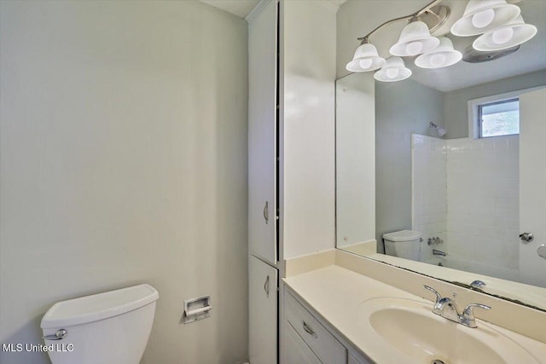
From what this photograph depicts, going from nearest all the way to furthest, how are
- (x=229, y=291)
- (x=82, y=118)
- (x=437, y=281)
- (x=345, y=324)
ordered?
(x=345, y=324)
(x=437, y=281)
(x=82, y=118)
(x=229, y=291)

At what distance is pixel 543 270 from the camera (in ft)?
2.82

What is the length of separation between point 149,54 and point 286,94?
824 mm

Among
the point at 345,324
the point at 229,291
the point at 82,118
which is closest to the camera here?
the point at 345,324

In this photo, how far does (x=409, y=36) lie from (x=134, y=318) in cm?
183

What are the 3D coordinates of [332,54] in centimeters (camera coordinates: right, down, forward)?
(38, -82, 155)

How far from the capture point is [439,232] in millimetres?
1168

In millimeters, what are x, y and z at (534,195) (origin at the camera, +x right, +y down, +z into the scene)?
(964, 50, 882)

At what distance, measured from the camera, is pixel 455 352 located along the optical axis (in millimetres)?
841

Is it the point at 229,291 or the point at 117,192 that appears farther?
the point at 229,291

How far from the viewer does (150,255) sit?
4.58 feet

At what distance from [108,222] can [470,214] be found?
70.2 inches

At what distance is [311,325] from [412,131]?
112 cm

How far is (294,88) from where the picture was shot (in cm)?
137

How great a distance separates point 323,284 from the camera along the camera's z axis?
125 centimetres

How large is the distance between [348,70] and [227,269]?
1504mm

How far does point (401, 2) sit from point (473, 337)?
1.50 m

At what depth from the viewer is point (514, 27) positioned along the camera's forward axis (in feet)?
2.87

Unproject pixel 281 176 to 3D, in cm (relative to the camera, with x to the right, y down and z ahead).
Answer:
(5, -3, 135)

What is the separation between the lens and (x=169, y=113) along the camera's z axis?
4.72 ft

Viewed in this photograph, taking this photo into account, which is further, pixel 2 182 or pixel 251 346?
pixel 251 346

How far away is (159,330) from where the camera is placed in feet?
4.66
